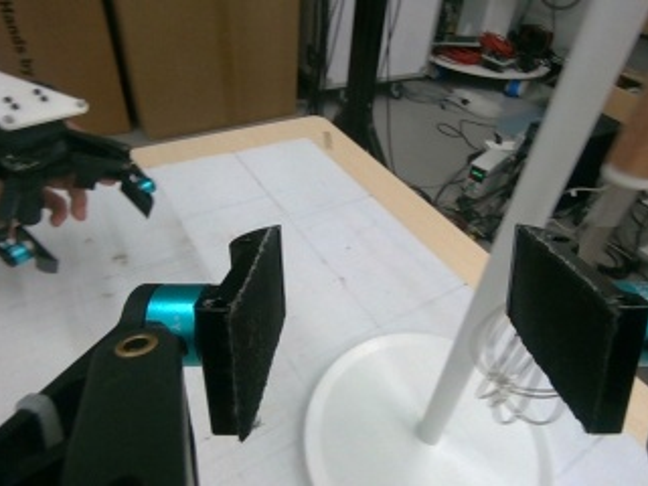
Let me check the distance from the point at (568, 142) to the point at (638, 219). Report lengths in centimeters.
202.1 cm.

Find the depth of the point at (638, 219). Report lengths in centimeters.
177.1 cm.

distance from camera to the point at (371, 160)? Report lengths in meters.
0.751 m.

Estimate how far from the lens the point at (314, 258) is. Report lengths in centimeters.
53.3 cm.

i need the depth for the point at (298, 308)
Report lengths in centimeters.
47.2 cm.

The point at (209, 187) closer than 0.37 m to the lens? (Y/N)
N.

